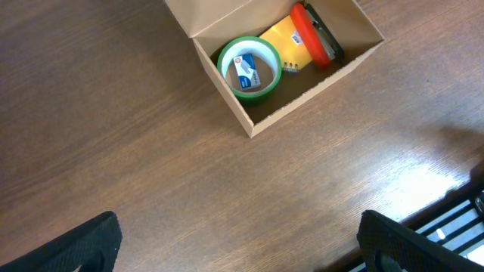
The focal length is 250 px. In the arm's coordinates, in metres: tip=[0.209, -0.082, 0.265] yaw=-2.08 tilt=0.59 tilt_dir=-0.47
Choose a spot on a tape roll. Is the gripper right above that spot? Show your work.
Tape roll: at (254, 45)
Where the gripper would land: (247, 183)
Error right in the image ≈ 0.011 m
Error up in the image ≈ 0.200 m
Image right, in the arm's axes = (cos(yaw), sin(yaw)) = (cos(-2.08), sin(-2.08)) = (-0.487, -0.873)
Image up, in the arm's axes = (-sin(yaw), cos(yaw)) = (0.873, -0.487)
Move = error right × image right + error up × image up = 0.011 × (-0.487, -0.873) + 0.200 × (0.873, -0.487) = (0.169, -0.107) m
Target = tip + move = (0.209, -0.082) + (0.169, -0.107) = (0.378, -0.189) m
Distance to move = √(0.169² + (-0.107)²) = 0.200 m
Lined up (within 0.02 m)? 0.200 ≥ 0.02, so no
